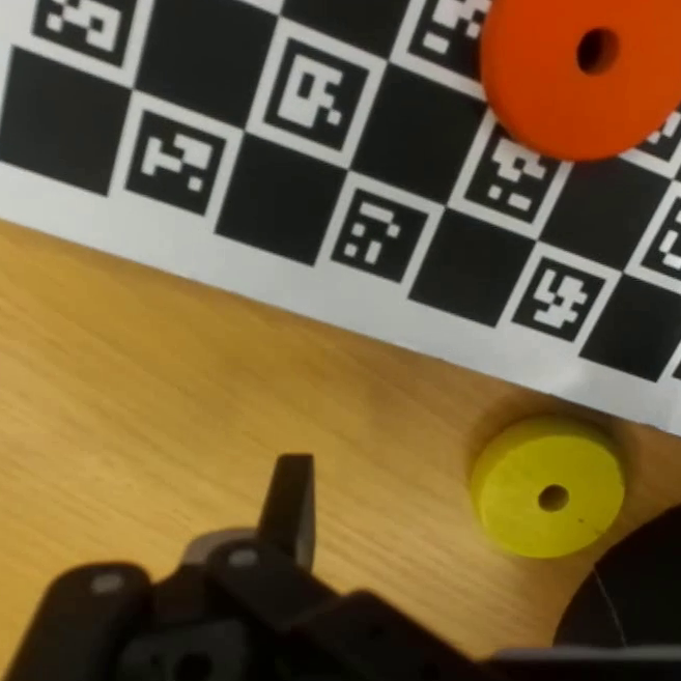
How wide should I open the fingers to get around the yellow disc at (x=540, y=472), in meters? I'd put it at 0.036 m.
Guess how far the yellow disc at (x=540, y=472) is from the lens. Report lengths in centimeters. The depth is 17.7 cm.
